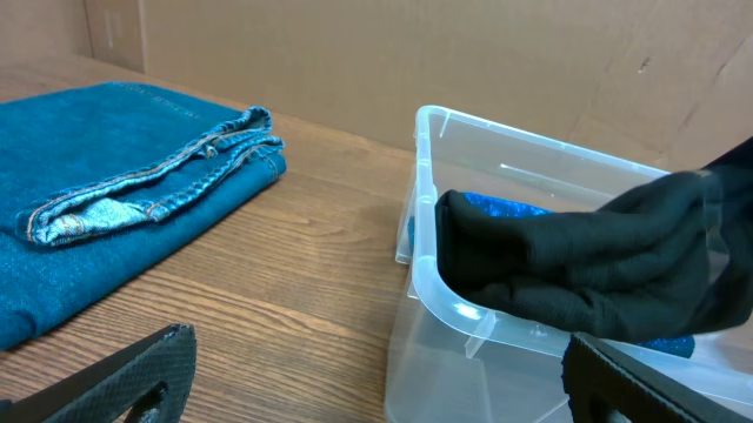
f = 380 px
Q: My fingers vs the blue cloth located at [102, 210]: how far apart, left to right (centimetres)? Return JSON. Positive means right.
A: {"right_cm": -19.3}
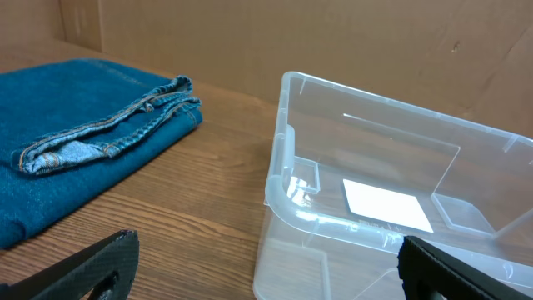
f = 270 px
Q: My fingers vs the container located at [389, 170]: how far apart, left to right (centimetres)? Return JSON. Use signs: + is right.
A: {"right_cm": 19.6}
